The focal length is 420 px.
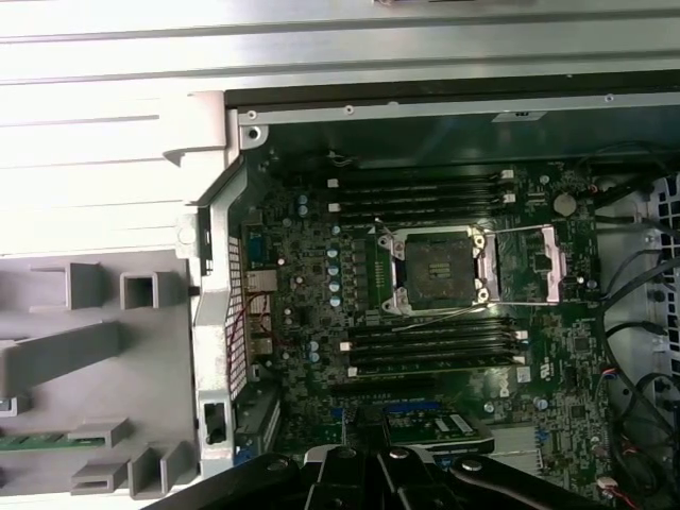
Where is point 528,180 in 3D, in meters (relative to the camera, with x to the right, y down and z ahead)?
(0.168, -0.070, 0.369)

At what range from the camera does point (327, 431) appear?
1.143ft

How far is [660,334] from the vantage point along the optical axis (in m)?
0.374

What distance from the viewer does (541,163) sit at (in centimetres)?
36.9

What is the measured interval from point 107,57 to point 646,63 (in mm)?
505

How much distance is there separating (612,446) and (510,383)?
103mm

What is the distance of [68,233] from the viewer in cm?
37.9

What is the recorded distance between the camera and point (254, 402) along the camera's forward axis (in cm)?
30.9

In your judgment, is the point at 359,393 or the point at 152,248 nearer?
the point at 359,393

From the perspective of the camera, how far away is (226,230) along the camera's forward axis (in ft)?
0.744

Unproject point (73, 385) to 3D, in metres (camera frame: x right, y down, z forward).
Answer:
(-0.234, 0.111, 0.369)

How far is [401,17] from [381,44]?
0.032 m

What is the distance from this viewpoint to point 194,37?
388mm

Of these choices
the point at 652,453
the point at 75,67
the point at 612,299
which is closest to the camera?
the point at 612,299

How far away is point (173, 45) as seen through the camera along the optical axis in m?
0.387

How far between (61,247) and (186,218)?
0.746ft

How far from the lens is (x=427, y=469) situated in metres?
0.103

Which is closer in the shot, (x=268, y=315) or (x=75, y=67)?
(x=268, y=315)

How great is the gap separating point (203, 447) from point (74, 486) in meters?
0.248

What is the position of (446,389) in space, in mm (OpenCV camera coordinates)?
(94, 112, 362)

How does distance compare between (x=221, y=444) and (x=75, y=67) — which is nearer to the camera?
(x=221, y=444)

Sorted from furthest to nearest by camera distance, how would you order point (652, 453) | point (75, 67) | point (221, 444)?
1. point (75, 67)
2. point (652, 453)
3. point (221, 444)

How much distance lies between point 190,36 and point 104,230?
0.195 m
